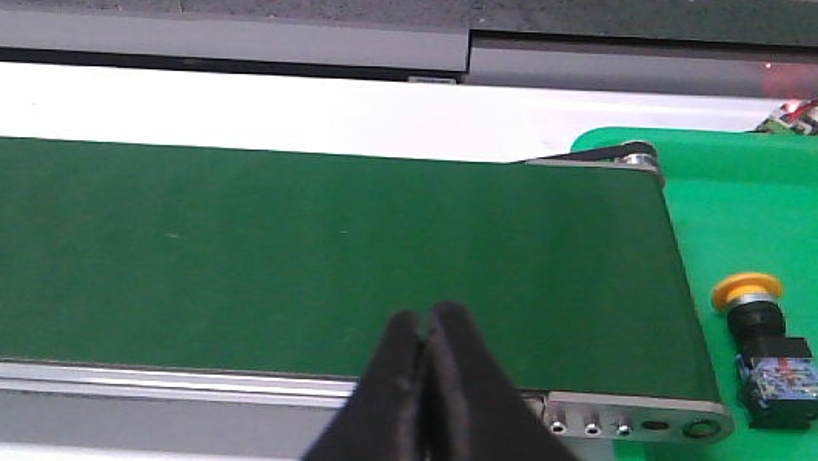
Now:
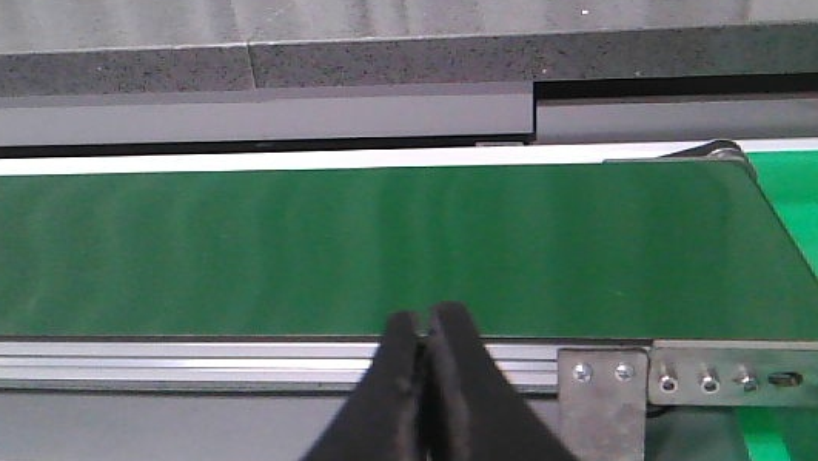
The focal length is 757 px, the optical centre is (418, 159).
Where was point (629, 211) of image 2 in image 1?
[544, 230]
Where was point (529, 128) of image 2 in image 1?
[462, 67]
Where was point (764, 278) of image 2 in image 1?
[652, 320]
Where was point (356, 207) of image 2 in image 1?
[289, 206]
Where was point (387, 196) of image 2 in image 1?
[320, 193]
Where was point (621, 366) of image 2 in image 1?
hidden
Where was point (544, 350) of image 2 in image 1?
hidden
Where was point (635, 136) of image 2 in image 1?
[563, 82]
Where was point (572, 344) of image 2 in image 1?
hidden
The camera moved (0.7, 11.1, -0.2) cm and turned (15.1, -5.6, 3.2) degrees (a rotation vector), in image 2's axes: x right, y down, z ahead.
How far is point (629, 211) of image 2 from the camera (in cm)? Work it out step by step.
In image 1: (544, 230)
Lens distortion: small
Without the rotation = (544, 230) rotated by (-15.1, 5.6, -3.2) degrees = (642, 435)
Disparity in y = 435 - 211 = 224 px
Pixels from centre = 435 - 159 = 276 px
Depth = (focal length × move down - pixels from centre × move ahead) / disparity = (757 × 11.1 - 276 × (-0.2)) / 224 = (8402.7 - (-55.2)) / 224 = 8457.9 / 224 = 37.8 cm
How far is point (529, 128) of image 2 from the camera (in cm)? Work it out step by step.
In image 1: (462, 67)
Lens distortion: small
Without the rotation = (462, 67) rotated by (-15.1, 5.6, -3.2) degrees = (538, 263)
Disparity in y = 263 - 128 = 135 px
Pixels from centre = 263 - 159 = 104 px
Depth = (focal length × move down - pixels from centre × move ahead) / disparity = (757 × 11.1 - 104 × (-0.2)) / 135 = (8402.7 - (-20.8)) / 135 = 8423.5 / 135 = 62.4 cm
